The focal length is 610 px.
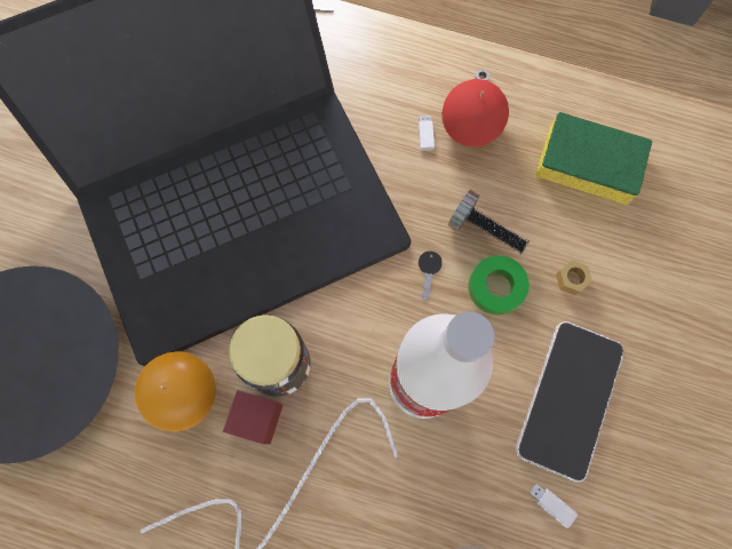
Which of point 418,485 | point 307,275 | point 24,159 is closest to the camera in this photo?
point 418,485

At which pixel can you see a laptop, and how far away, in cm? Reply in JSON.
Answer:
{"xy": [195, 153], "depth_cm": 73.4}

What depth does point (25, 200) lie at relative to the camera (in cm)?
72.9

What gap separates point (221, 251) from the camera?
701 millimetres

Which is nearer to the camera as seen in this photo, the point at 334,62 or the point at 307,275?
the point at 307,275

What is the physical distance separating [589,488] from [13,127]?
31.20 inches

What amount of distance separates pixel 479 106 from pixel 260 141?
10.29 inches

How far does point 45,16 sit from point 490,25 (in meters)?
1.207

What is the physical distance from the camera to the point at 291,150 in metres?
0.736

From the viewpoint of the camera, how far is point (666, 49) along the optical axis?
1.525m

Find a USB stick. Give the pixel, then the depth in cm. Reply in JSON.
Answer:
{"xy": [554, 506], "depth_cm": 63.2}

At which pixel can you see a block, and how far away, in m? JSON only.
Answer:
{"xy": [253, 418], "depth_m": 0.613}

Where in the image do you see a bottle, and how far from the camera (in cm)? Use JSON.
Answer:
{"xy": [442, 364], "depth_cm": 43.5}

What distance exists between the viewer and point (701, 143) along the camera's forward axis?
0.755 metres

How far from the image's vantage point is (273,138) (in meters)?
0.739

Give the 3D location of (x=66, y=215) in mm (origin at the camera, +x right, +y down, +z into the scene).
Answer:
(-355, -70, 724)

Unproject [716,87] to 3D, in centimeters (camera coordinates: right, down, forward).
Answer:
(85.1, -45.4, 149.7)

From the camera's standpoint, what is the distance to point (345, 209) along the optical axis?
716 mm

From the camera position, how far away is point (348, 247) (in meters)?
0.703

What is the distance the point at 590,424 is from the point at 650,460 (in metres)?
0.073

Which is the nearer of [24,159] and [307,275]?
[307,275]
